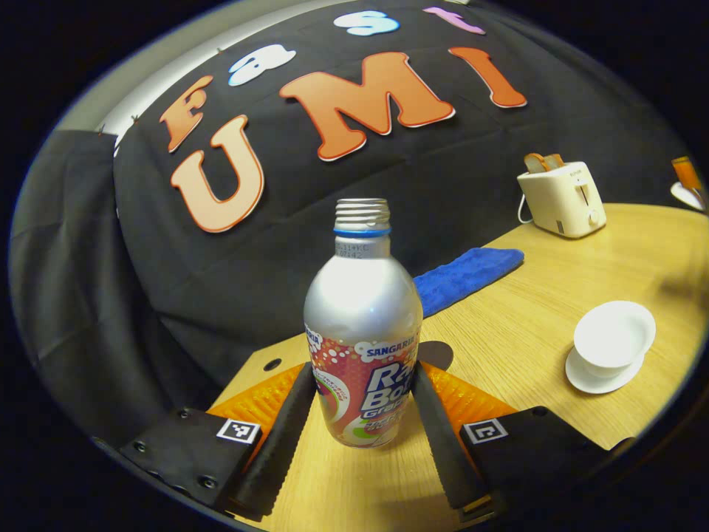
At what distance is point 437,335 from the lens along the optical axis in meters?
0.327

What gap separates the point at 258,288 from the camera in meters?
0.602

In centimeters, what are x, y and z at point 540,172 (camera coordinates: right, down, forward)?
(45.5, -26.5, 40.2)

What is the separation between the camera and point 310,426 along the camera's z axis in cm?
25.4

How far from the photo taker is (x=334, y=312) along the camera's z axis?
9.5 cm

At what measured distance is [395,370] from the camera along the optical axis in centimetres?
10.0

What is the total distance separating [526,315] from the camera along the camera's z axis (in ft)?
0.840

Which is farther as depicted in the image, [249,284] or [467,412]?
[249,284]

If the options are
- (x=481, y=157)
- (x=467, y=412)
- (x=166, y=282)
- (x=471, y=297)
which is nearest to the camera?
(x=467, y=412)

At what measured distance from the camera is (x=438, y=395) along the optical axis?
0.307 feet

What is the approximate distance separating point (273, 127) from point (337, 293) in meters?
0.606

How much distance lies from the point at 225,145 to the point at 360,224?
0.657m

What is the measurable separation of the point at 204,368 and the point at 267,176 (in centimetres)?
73.8

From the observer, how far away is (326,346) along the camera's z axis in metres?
0.099

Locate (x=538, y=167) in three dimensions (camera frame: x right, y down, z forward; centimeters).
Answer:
(44.7, -27.7, 39.5)

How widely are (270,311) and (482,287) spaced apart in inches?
21.17

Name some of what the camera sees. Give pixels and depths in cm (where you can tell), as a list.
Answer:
- cup (614, 342)
- bottle (364, 332): 9.1 cm

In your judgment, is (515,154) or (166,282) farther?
(166,282)
